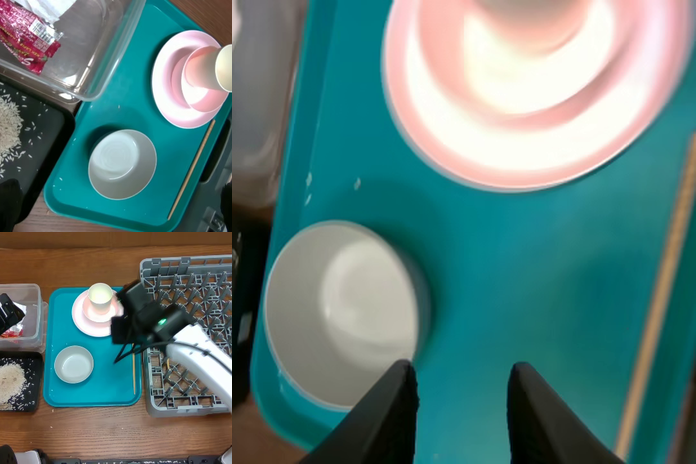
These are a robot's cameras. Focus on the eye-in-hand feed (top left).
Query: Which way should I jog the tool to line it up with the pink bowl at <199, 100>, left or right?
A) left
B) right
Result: B
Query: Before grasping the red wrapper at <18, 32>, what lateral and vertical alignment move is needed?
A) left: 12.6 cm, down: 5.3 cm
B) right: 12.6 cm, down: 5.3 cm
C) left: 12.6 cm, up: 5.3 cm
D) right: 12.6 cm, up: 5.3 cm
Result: C
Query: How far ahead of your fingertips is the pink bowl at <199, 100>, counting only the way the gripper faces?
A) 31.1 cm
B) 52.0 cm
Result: A
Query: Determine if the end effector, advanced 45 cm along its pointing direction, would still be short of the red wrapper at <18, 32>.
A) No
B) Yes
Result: A
